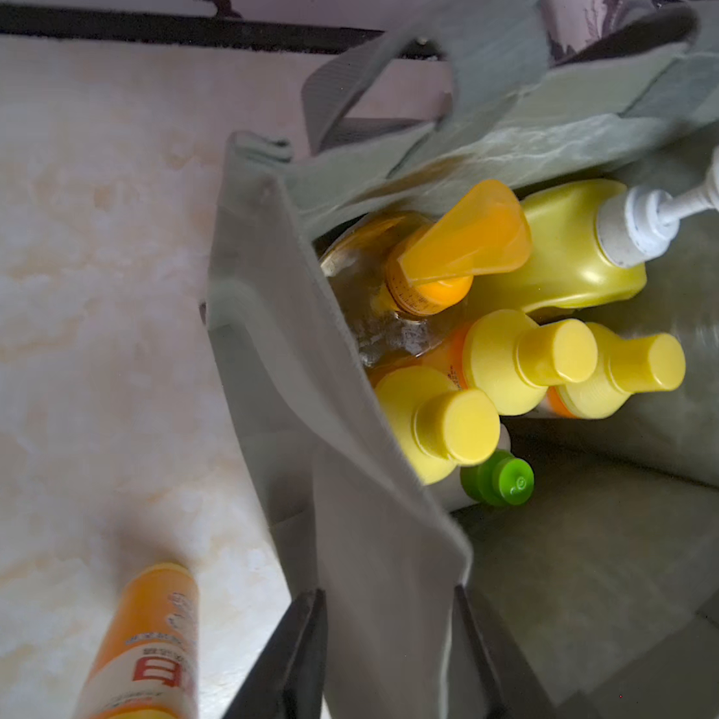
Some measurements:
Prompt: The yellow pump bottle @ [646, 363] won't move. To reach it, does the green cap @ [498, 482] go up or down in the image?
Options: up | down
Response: up

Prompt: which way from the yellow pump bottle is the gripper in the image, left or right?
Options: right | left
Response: left

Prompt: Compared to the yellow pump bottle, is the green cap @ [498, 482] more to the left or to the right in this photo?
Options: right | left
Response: left

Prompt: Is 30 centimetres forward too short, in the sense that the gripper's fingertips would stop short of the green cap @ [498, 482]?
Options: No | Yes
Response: No

